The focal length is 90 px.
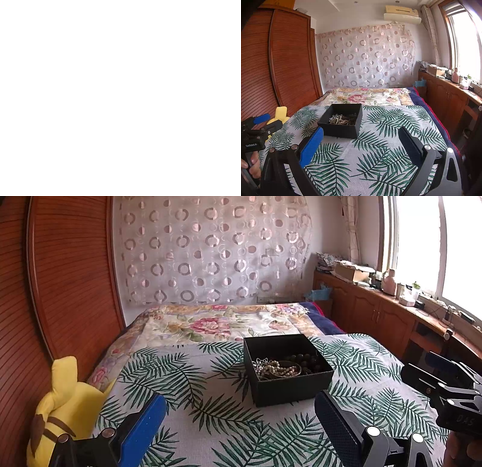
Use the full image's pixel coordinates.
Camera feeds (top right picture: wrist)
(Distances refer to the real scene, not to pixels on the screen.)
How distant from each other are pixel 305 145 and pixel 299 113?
0.482m

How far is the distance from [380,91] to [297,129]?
125.6 cm

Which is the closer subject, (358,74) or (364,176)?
(364,176)

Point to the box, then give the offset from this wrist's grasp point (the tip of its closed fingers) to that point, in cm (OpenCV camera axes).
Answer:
(341, 128), offset (-5.8, 4.0, 12.7)

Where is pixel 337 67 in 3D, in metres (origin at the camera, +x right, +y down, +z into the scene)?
(-0.573, -0.831, 2.098)

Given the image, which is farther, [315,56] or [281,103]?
[315,56]

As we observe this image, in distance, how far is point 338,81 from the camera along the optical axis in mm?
2253

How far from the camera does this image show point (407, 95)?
1157 millimetres

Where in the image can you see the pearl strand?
(337, 120)

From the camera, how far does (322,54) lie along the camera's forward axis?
1.982m

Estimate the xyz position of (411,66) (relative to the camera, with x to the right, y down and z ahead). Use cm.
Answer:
(116.3, -80.6, 180.2)

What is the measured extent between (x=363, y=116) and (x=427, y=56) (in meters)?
2.305

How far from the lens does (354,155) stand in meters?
0.217

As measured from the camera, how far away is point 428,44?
146.9 centimetres

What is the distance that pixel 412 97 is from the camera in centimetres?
109.9

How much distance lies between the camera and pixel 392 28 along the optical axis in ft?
4.926

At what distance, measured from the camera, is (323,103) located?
1094mm

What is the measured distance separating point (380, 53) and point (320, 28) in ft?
5.556

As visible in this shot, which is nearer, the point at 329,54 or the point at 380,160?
the point at 380,160
